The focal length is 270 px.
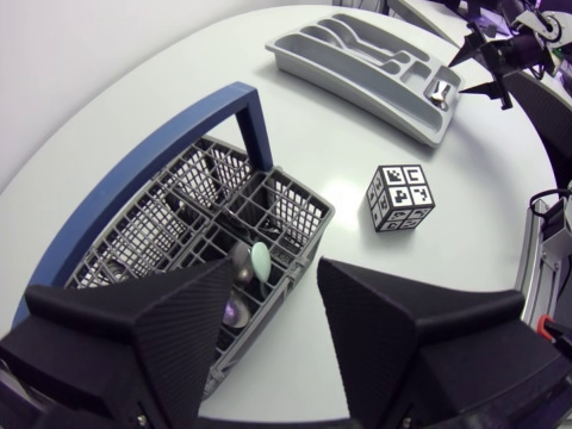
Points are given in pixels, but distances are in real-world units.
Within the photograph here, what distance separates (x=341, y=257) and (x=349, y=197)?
86 mm

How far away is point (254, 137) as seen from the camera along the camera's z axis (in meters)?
0.18

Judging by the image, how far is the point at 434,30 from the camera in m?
0.72

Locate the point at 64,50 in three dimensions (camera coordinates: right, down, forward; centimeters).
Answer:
(-46.1, -33.3, 34.0)

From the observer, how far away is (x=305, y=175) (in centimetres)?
36.7

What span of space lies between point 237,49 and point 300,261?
54.6cm

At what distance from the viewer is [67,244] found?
0.09 metres

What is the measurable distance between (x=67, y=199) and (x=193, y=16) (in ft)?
1.90

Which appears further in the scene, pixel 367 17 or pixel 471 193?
pixel 367 17

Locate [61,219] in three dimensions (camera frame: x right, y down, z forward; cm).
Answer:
(-36.4, 1.7, 32.8)

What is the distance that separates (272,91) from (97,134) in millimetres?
350

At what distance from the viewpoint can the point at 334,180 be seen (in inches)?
14.34

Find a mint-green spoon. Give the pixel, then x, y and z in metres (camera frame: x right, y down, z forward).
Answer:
[261, 253], at (-0.015, 0.024, 0.164)

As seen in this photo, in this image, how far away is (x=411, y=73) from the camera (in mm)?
470

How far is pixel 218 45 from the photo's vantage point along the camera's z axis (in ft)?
1.78

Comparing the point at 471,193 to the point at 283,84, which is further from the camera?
the point at 283,84

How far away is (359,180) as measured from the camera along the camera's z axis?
365 millimetres

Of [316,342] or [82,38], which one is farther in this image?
[82,38]
